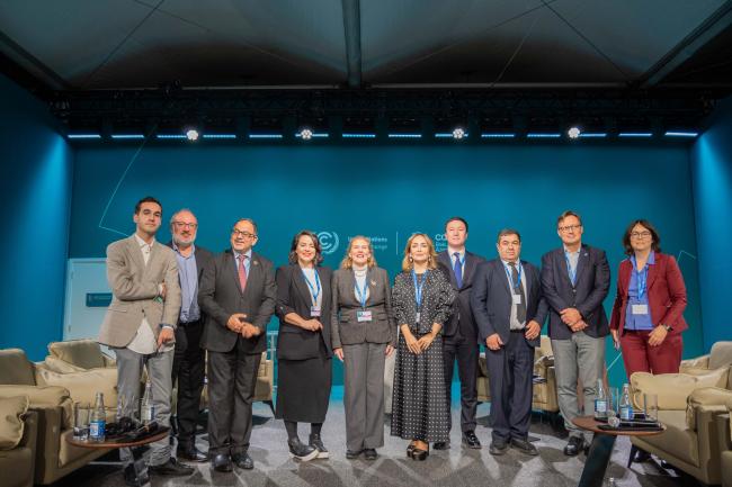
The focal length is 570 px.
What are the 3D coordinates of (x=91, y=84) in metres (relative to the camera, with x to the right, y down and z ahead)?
(-3.64, -2.11, 7.56)

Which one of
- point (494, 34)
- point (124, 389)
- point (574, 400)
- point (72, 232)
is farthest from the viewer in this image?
point (72, 232)

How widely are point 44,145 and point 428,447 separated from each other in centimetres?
630

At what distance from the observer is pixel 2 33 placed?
598 cm

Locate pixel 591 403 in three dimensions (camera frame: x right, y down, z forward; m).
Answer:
(1.61, 1.14, 4.07)

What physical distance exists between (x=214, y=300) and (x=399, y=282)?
4.27ft

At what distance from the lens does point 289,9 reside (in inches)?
230

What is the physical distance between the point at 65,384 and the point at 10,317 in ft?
11.2

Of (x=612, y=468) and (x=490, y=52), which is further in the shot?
(x=490, y=52)

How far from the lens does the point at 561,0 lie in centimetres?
571

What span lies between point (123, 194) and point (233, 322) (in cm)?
528

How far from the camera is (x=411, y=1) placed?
5688 mm

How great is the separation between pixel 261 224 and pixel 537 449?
198 inches

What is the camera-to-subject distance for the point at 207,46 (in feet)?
22.2

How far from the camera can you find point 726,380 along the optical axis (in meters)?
3.56

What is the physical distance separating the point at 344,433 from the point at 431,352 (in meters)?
1.36

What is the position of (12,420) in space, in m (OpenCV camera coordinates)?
(-1.70, 0.85, 2.74)

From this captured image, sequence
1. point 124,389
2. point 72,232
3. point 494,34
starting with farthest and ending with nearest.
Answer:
point 72,232 > point 494,34 > point 124,389

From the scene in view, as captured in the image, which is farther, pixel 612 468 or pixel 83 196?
pixel 83 196

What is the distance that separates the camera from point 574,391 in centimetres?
418

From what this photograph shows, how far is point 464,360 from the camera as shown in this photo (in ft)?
14.6

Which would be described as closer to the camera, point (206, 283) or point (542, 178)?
point (206, 283)

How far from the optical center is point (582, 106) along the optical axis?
302 inches
